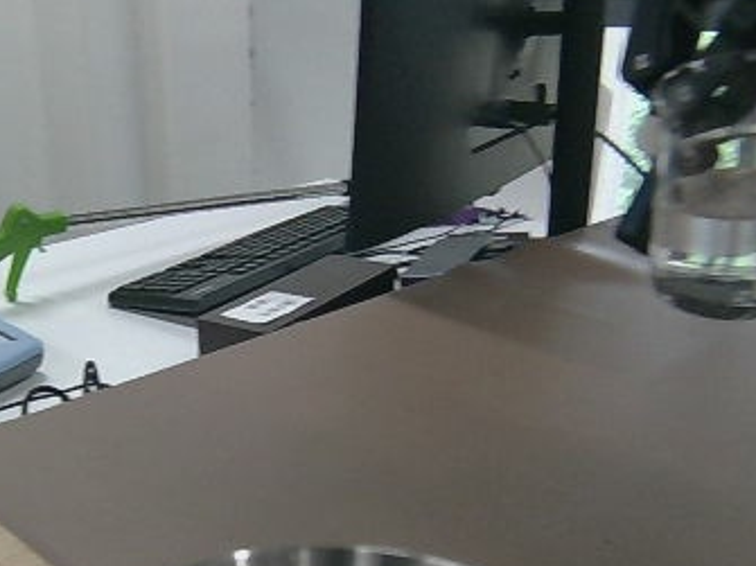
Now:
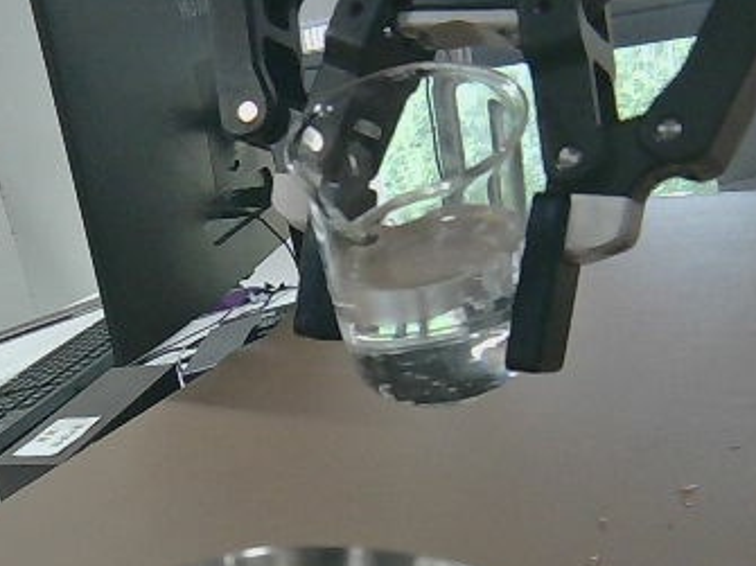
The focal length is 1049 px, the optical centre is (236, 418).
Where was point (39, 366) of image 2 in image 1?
[259, 237]
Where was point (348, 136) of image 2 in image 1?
moved
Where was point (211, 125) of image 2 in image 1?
[497, 26]
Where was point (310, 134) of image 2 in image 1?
moved
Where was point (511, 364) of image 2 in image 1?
moved
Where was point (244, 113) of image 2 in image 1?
moved
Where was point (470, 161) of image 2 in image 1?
moved
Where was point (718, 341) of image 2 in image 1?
out of view
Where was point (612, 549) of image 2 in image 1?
out of view
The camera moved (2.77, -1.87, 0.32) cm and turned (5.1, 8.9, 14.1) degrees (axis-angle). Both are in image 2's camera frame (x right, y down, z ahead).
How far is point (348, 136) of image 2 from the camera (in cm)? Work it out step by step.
Same point in image 1: it moved, so can't triangulate
Estimated depth ≈ 21.0 cm
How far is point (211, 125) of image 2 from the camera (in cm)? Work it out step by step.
Same point in image 1: (497, 26)
Lens distortion: small
Without the rotation = (497, 26) rotated by (-5.1, -8.9, -14.1) degrees = (239, 105)
Disparity in x = 239 - 211 = 28 px
Pixels from centre = 239 - 236 = 3 px
Depth = (focal length × move right - pixels from centre × move ahead) / disparity = (1049 × 2.77 - 3 × 0.32) / 28 = (2905.73 - 0.96) / 28 = 2904.77 / 28 = 103.7 cm
